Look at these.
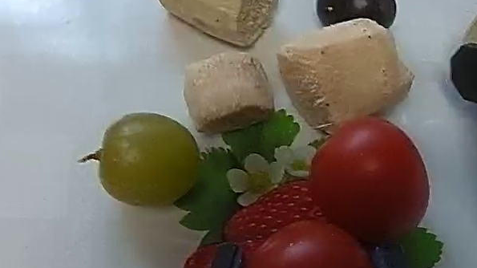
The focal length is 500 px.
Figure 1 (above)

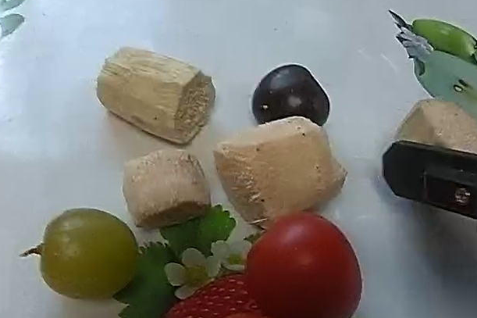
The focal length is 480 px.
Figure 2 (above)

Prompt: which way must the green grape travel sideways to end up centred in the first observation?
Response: right

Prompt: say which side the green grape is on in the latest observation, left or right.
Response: left

